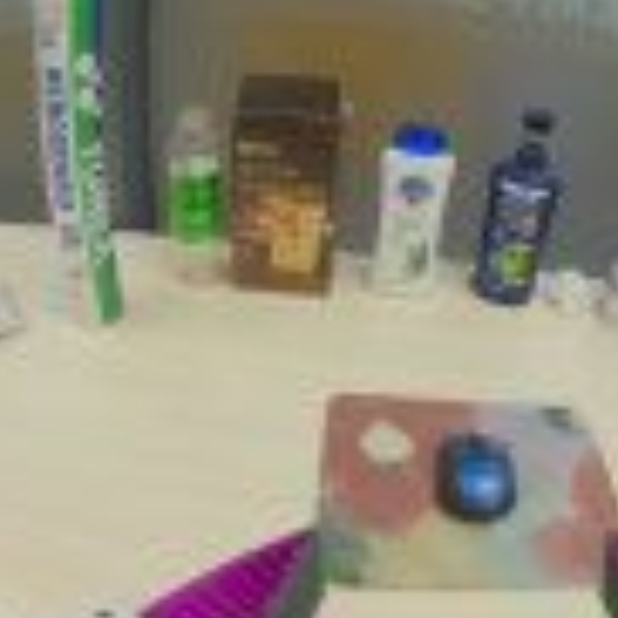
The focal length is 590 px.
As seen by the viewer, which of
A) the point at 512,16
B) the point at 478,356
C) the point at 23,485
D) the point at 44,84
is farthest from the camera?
the point at 512,16

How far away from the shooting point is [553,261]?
866 millimetres

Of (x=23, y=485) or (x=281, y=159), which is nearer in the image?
(x=23, y=485)

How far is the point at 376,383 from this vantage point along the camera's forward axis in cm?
58.4

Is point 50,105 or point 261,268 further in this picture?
point 261,268

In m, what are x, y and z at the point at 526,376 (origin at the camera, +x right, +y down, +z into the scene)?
(0.225, 0.072, 0.591)

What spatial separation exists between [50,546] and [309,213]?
0.43m

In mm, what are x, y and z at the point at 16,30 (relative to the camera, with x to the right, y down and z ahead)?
(-510, -437, 798)

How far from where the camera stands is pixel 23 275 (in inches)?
29.36

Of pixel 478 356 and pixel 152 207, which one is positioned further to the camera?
pixel 152 207

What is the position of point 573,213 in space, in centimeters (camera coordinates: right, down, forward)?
(38.9, -14.6, 81.6)

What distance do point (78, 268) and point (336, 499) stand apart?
1.198 ft

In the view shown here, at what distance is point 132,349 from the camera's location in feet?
2.05

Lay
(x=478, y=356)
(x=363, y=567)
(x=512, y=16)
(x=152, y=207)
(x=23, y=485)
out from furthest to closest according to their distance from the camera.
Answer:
(x=152, y=207) → (x=512, y=16) → (x=478, y=356) → (x=23, y=485) → (x=363, y=567)

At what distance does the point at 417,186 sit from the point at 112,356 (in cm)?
37.7

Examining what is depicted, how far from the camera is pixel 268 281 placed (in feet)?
2.32

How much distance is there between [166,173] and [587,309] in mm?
647

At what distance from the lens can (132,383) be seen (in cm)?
58.1

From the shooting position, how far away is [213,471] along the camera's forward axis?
0.49 m

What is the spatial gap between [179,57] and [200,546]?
0.65m

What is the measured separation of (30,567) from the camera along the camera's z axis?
0.40 meters

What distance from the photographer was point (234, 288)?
72.1 centimetres

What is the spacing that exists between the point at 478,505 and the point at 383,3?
2.025ft
